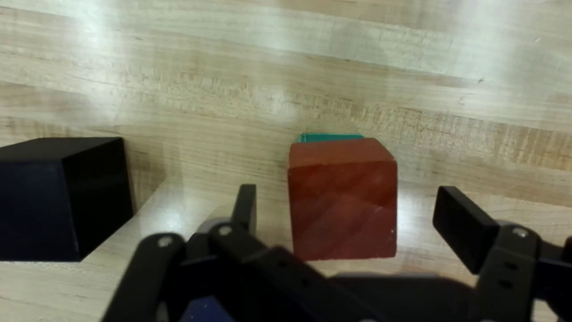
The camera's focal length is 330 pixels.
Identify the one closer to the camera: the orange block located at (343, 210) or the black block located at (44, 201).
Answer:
the orange block
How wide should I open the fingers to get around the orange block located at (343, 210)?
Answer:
0.047 metres
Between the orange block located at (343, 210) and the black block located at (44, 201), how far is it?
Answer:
0.173 metres
